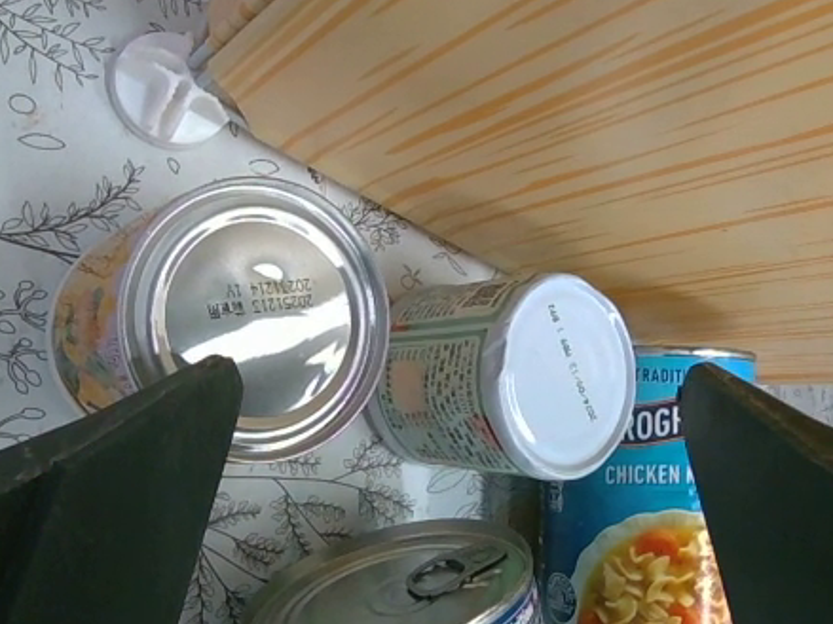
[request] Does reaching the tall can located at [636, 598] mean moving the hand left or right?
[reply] right
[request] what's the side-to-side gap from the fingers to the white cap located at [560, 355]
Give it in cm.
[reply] right 3.2
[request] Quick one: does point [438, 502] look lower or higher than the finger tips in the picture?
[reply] lower
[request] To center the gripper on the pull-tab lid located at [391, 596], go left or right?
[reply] left
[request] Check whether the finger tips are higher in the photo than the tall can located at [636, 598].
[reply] yes
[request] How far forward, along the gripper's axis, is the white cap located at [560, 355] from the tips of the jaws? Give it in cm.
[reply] 4.9
